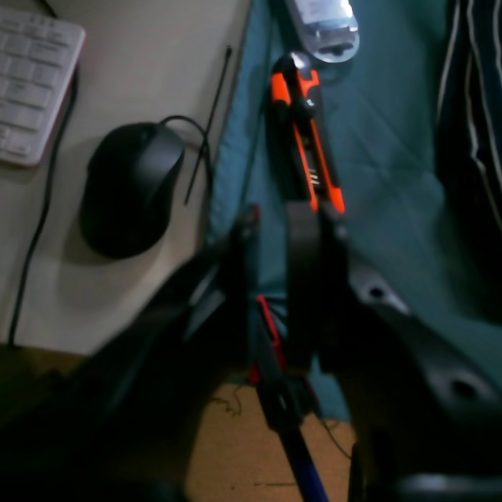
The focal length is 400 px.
- In a selfie-style mirrored version of this photo, is the black mouse on the left side?
(1) no
(2) yes
- 1
- If this photo were placed immediately to the right of another photo, would the black mouse be closer to the join than to this photo's outer edge?
(1) yes
(2) no
- 1
